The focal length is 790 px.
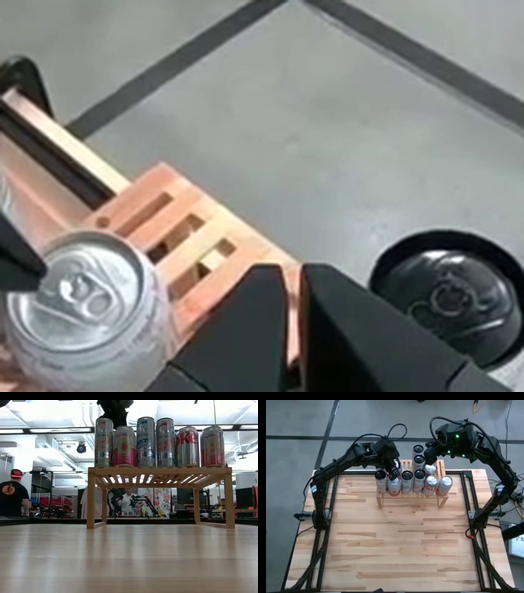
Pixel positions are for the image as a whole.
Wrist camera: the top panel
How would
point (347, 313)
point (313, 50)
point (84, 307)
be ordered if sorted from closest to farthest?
point (347, 313) < point (84, 307) < point (313, 50)

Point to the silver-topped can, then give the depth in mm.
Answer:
[86, 317], 300 mm

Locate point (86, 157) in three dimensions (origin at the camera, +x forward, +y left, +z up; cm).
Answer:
(72.0, 16.1, 3.6)

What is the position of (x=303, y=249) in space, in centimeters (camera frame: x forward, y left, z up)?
(164.4, -8.3, -10.9)

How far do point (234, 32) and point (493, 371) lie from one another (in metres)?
1.89

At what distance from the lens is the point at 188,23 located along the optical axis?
82.79 inches

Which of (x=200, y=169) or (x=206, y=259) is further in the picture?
(x=200, y=169)

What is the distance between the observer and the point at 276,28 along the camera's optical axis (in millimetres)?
2071

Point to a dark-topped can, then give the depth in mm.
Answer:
(454, 298), 264 mm

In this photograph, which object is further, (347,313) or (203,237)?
(203,237)

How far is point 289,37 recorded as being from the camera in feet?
6.72

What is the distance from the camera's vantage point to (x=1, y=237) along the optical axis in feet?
0.90

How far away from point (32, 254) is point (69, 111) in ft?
5.56

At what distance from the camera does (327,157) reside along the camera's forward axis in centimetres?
179.8

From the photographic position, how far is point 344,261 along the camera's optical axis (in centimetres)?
162.5

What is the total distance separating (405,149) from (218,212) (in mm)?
1368

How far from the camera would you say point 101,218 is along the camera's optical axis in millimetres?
479

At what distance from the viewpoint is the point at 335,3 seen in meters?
2.12

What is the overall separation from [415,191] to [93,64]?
87.6 centimetres
